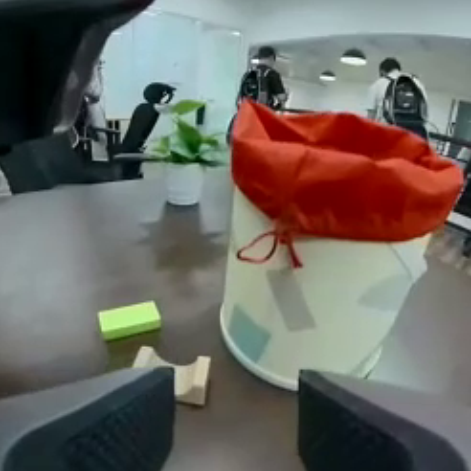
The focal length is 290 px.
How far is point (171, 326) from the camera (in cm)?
30.0
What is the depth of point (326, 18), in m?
3.53
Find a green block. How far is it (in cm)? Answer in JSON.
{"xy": [142, 318], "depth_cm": 28.6}
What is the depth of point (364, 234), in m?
0.17
